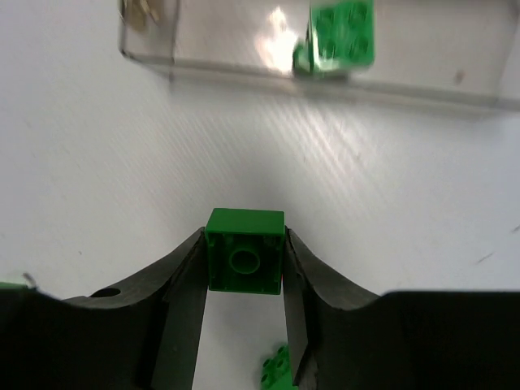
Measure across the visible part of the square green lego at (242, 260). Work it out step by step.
True size ≈ 3.6 cm
Edge pixels: (241, 292), (246, 209)
Size in pixels = sqrt((246 - 241)^2 + (292 - 209)^2) = 83 px
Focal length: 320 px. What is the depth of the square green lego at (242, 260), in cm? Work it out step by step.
Depth = focal length * true size / size in pixels = 320 * 3.6 / 83 = 13.9 cm
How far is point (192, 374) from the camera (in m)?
0.11
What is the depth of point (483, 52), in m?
0.21
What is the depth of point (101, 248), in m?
0.25
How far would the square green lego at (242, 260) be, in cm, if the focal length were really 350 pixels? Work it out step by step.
Depth = focal length * true size / size in pixels = 350 * 3.6 / 83 = 15.2 cm
